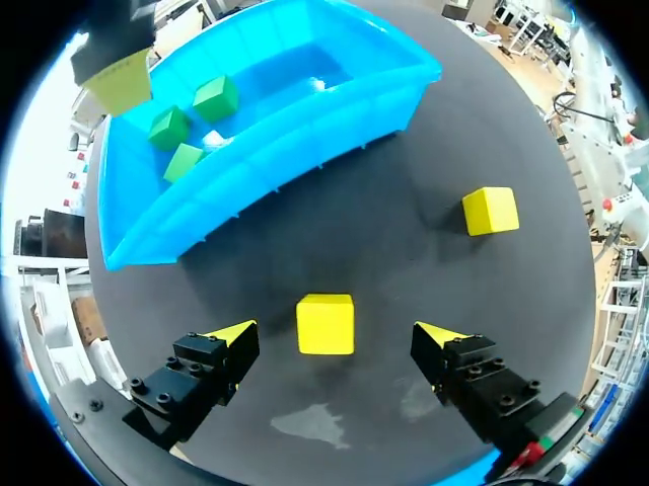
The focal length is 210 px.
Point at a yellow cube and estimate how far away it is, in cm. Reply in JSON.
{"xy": [326, 314], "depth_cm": 11.1}
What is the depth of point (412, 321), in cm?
13.8
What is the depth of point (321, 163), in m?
0.140
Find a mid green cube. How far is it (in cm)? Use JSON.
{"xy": [188, 156], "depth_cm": 11.4}
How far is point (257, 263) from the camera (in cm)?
14.4
